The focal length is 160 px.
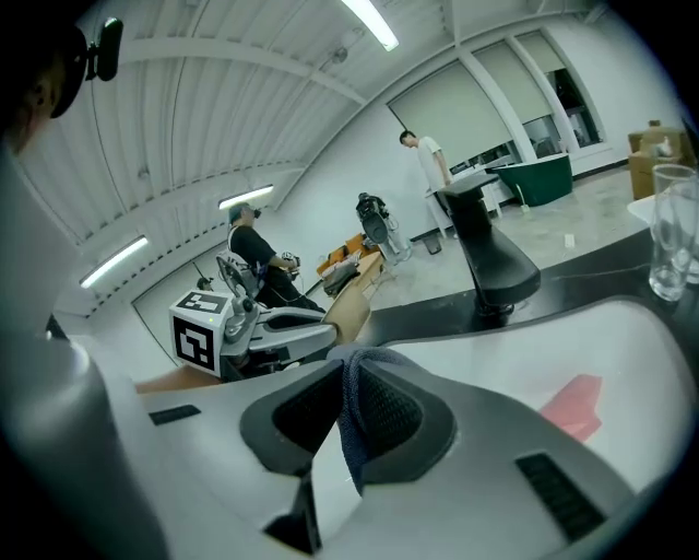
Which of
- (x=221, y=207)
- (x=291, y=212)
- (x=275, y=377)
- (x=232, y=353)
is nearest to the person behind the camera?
(x=275, y=377)

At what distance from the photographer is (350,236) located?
387.9cm

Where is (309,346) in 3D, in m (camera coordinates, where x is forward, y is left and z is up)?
(0.175, 0.046, -0.075)

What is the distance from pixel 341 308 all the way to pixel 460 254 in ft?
7.031

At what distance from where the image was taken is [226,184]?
2075 millimetres

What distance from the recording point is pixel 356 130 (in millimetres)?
2571

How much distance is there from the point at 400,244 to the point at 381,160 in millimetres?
1697

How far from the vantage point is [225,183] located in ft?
6.761

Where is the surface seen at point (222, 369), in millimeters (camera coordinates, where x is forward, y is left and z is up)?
(134, 133, -93)

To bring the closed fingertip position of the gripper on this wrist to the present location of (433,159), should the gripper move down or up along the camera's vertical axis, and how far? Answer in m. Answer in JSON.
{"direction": "up", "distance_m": 1.620}

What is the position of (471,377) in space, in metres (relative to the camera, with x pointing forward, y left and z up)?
(0.157, -0.146, -0.119)

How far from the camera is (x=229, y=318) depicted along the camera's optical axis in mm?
168

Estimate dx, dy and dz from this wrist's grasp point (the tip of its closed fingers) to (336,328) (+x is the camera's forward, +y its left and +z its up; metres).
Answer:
(0.092, 0.010, -0.007)

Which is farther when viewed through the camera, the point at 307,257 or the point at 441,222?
the point at 307,257

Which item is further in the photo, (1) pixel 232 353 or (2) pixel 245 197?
(2) pixel 245 197

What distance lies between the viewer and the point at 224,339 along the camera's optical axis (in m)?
0.147

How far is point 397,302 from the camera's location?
1.839 meters

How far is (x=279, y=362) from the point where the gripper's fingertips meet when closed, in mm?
105

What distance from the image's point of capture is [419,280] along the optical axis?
1.923 metres

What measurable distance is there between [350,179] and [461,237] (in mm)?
3637

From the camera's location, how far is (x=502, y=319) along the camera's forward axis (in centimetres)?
17.6

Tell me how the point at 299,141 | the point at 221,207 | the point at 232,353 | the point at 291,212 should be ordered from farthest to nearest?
the point at 291,212 → the point at 299,141 → the point at 221,207 → the point at 232,353

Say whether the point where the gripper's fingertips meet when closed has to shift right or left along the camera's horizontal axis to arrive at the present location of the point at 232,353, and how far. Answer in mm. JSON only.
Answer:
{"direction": "left", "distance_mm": 112}

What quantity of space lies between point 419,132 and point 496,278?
3512 millimetres

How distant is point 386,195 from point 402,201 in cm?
35.1

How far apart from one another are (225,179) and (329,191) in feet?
7.074
